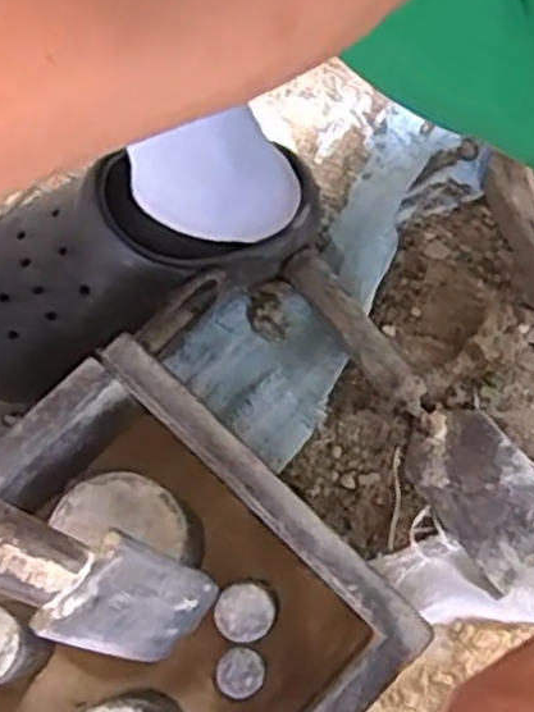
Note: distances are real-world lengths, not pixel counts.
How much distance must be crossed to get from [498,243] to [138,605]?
37.3cm

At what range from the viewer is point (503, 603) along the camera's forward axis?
567 mm

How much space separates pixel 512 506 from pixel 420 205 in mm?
227

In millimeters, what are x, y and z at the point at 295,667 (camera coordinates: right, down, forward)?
(18, 187, 535)

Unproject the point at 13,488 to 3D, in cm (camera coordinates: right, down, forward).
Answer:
(-13.8, 7.4, 51.4)

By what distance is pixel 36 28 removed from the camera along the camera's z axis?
0.861 feet

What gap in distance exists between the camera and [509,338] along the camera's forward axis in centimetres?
62.3

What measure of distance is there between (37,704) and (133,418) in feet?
0.584

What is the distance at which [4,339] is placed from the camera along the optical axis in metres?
0.582

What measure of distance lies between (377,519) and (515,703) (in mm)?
232

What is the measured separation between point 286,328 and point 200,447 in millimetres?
167

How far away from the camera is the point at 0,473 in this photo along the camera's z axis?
499mm

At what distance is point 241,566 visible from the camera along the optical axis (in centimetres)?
56.2

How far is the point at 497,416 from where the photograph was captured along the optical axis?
60.9 cm

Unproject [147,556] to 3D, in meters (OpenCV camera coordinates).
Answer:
(-0.053, 0.093, 0.420)

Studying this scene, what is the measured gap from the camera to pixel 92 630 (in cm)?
41.2

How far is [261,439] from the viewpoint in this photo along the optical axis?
2.029 ft

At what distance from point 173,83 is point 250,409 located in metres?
0.355
